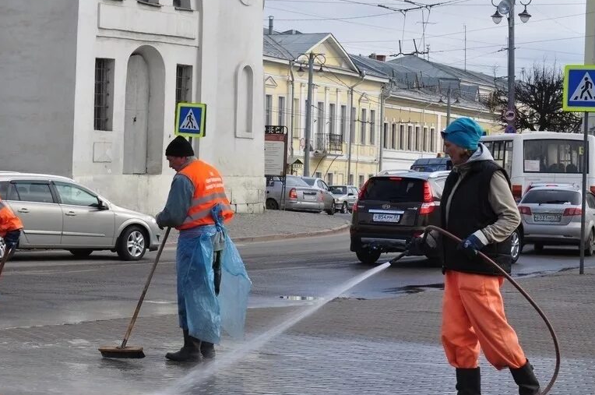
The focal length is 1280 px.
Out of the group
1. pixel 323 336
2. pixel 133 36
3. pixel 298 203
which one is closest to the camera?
pixel 323 336

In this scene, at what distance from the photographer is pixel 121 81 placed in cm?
3466

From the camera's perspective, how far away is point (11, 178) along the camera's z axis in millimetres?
22046

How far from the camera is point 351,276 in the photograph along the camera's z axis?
67.1 ft

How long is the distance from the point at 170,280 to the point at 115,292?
2.28 m

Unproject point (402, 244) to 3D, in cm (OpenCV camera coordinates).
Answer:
(182, 81, 2232)

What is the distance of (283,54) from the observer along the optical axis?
71.3 m

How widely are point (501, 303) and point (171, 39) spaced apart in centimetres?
2931

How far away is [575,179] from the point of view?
3628 cm

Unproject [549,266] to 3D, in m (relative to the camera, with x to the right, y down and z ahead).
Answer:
(4.68, 1.29, 23.95)

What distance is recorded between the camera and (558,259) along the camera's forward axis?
26.4 m

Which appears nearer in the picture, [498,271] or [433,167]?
[498,271]

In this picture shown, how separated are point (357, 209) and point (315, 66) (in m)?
52.2

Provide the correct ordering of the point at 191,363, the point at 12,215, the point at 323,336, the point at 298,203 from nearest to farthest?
the point at 12,215 → the point at 191,363 → the point at 323,336 → the point at 298,203

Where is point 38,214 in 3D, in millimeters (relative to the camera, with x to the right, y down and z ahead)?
(-4463, 296, 21998)

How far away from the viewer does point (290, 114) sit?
235ft

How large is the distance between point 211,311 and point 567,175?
2729 cm

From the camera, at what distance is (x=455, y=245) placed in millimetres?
8011

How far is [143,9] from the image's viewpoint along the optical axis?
3523 cm

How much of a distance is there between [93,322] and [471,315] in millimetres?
5973

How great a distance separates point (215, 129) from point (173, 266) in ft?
58.8

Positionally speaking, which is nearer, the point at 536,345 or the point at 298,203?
the point at 536,345

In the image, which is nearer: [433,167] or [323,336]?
[323,336]
